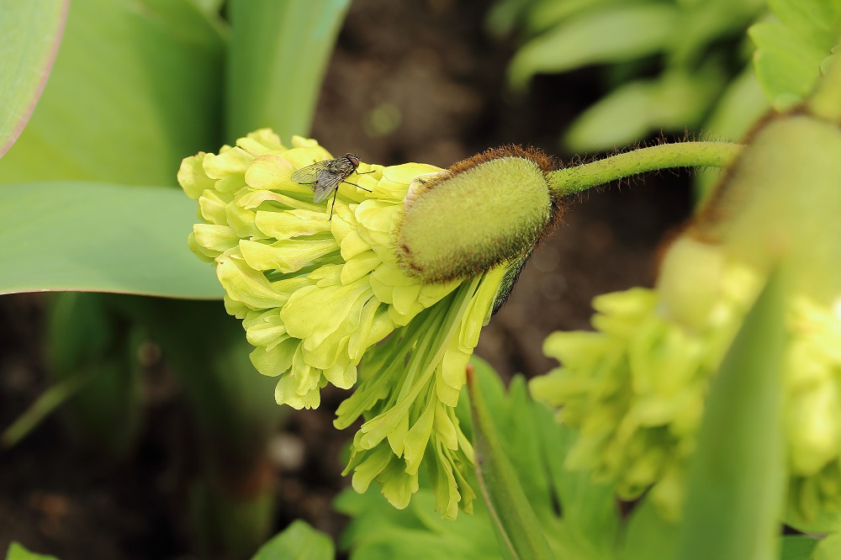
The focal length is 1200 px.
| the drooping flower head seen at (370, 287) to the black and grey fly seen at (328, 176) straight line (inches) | 0.5 |
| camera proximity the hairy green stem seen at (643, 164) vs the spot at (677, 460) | hairy green stem seen at (643, 164) |
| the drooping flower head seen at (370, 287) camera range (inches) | 5.1 |
